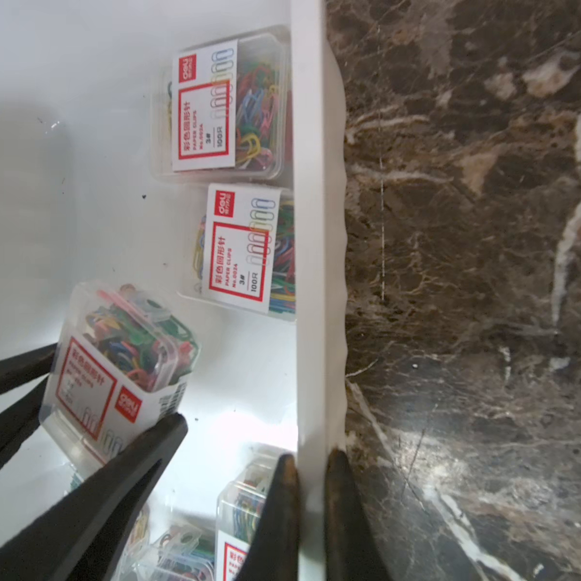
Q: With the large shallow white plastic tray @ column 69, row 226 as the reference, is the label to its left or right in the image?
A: Right
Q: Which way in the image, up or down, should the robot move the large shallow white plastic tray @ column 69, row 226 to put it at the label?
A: Up
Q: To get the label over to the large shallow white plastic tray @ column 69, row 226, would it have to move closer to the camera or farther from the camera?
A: Farther
